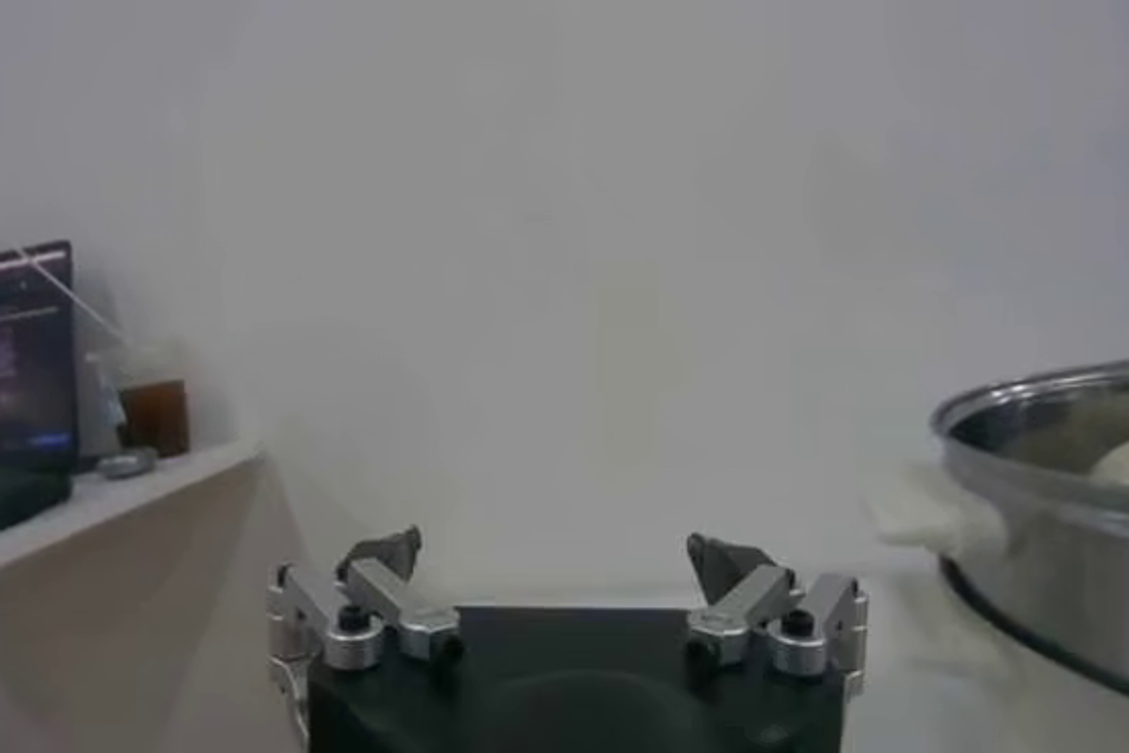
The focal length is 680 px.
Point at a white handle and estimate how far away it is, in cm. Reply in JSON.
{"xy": [933, 516], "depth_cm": 28.4}
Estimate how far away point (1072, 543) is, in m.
0.239
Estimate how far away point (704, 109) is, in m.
0.621
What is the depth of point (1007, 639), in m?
0.271
